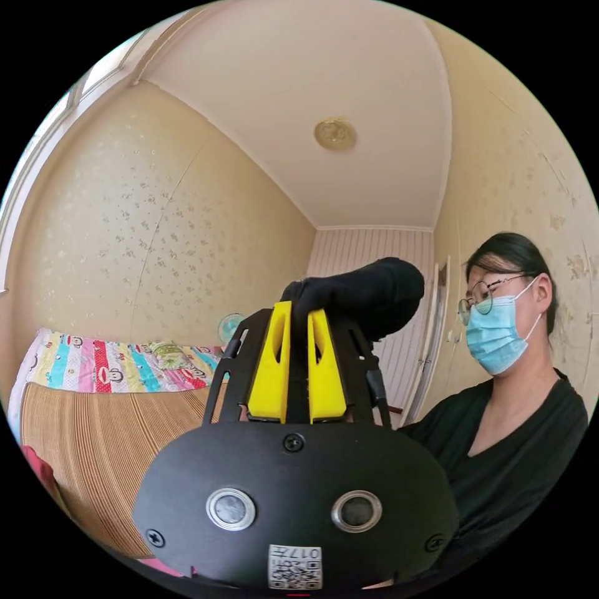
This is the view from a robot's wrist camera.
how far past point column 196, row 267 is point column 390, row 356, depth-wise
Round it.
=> 75 centimetres.
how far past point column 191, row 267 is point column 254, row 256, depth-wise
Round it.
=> 71 centimetres.
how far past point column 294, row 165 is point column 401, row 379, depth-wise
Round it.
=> 43 centimetres.
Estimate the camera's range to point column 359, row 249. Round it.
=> 309 centimetres.
